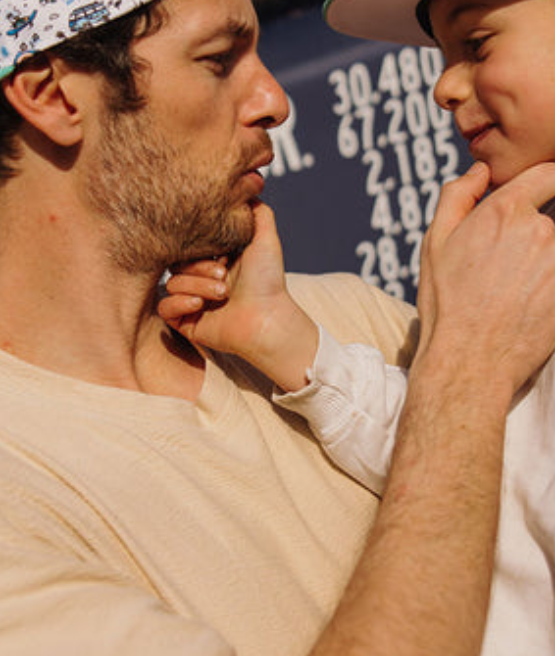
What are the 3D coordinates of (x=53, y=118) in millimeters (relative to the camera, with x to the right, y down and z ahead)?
(-309, -290, 1777)

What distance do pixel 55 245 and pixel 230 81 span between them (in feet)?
1.11

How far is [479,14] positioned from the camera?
1690mm

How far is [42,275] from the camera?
1804 millimetres

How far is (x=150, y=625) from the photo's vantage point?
1.31 m

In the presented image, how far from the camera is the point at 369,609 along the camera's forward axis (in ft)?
4.42

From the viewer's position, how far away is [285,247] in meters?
2.65

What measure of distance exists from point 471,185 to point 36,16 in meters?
0.64

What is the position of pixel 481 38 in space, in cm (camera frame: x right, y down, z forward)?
(27, -39, 170)

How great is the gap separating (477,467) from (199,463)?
1.24ft

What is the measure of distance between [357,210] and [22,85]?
93 centimetres

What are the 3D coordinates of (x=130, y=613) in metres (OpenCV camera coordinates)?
(-0.15, 0.29, 1.32)

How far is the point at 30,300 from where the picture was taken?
180cm

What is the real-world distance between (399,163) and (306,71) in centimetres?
31

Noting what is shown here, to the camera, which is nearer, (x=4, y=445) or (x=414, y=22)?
(x=4, y=445)

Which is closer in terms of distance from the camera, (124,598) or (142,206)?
(124,598)

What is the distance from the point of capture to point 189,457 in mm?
1653

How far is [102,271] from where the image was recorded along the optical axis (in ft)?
5.99

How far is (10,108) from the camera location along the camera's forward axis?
1.81 meters

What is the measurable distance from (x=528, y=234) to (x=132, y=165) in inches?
21.6
